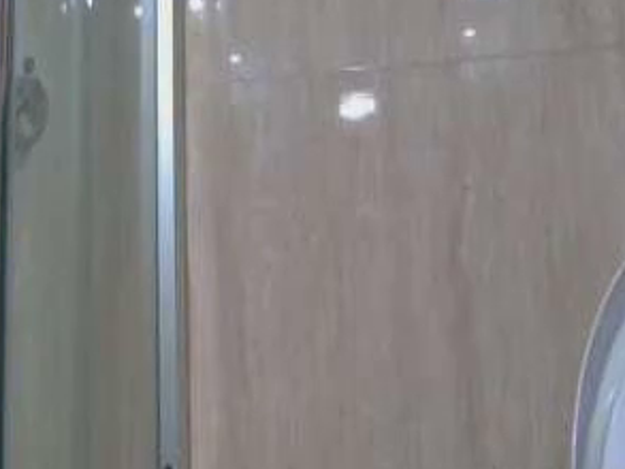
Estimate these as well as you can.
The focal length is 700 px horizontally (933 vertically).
### How far away from the viewer does the spot at pixel <105, 33> sit?
78.5 centimeters.

### How far back from the spot at pixel <88, 139> is the spot at pixel <331, 303> along the optical axis?
17.0 centimeters.

### Is the spot at pixel <43, 314> in front of the spot at pixel <139, 190>, as seen from the camera? (yes/no)
Yes.

